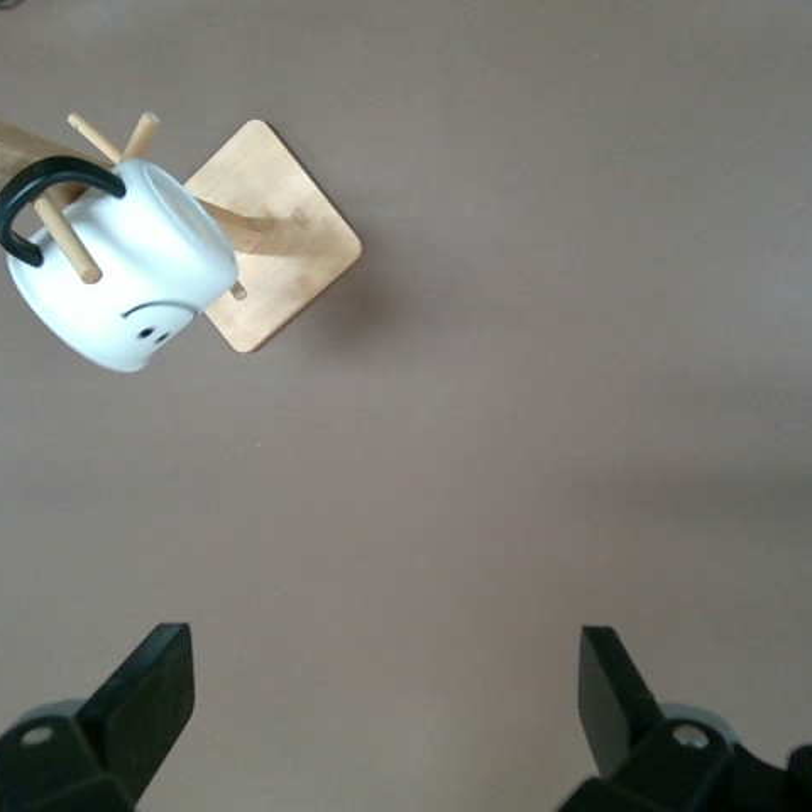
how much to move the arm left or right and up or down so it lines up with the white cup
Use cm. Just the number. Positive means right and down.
(-12.3, -12.6)
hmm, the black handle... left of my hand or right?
left
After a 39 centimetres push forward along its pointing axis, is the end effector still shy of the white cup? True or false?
False
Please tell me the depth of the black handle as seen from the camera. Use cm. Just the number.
30.5
